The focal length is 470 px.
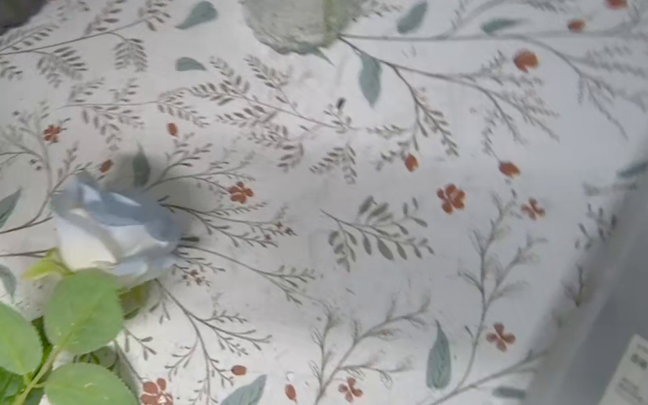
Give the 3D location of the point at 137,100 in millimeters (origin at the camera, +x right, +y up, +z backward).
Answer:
(-130, 67, -314)

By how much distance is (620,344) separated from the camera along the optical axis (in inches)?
10.51

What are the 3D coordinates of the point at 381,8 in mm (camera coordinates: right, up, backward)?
(35, 124, -359)

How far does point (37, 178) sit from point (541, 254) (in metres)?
0.32

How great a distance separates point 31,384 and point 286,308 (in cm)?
15.1

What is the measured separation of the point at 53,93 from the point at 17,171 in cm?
5.9

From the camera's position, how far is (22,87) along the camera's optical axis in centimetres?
30.8

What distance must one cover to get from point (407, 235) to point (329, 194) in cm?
5.2

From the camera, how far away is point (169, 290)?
0.27 m

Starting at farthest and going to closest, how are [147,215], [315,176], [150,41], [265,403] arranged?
1. [150,41]
2. [315,176]
3. [265,403]
4. [147,215]

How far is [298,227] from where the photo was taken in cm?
29.6

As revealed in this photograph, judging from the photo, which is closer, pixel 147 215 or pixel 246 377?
pixel 147 215

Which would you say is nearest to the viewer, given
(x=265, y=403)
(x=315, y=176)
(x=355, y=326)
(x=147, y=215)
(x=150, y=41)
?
(x=147, y=215)

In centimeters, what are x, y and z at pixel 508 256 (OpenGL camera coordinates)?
(10.2, -3.1, -30.5)

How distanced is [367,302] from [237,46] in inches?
7.35

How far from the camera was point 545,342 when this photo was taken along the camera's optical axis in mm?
291

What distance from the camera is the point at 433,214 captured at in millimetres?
309

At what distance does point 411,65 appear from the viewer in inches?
13.59

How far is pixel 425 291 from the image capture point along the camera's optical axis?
0.29 meters

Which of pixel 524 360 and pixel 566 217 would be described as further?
pixel 566 217

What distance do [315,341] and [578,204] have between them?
0.568 feet

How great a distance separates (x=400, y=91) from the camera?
0.34 meters
